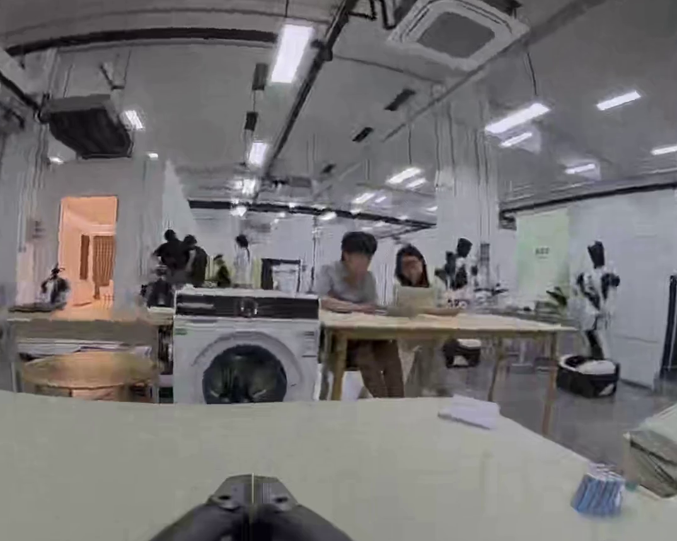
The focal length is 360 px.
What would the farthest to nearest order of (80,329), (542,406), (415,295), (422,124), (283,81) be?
1. (422,124)
2. (283,81)
3. (542,406)
4. (415,295)
5. (80,329)

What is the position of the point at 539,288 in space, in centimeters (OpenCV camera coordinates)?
(284.9, 16.2, 465.1)

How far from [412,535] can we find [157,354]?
4.545 feet

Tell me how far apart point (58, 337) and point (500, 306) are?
4660 millimetres

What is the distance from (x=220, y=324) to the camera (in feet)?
4.260

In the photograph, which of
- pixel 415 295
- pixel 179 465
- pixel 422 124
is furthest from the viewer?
pixel 422 124

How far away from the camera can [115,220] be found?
5.424 metres

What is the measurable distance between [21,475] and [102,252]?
627.7 centimetres

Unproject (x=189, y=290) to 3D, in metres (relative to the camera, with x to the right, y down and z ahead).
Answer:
(-0.565, 0.067, 1.282)

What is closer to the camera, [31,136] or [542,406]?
[542,406]

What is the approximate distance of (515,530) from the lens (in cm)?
39.6

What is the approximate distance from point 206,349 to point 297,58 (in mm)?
3613

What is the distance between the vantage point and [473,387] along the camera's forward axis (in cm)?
350.2

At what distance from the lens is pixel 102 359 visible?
1.598 metres

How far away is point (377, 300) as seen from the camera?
7.995ft

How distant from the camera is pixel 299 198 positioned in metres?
7.666

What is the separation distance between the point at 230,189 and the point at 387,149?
3738 millimetres

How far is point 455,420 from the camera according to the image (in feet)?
2.828

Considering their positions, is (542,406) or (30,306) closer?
(30,306)

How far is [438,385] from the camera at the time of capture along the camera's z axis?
7.549 ft

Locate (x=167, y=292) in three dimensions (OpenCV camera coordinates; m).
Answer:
(-1.288, 0.148, 2.506)

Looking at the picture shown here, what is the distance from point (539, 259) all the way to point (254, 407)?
5013 mm

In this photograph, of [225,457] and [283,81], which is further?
[283,81]
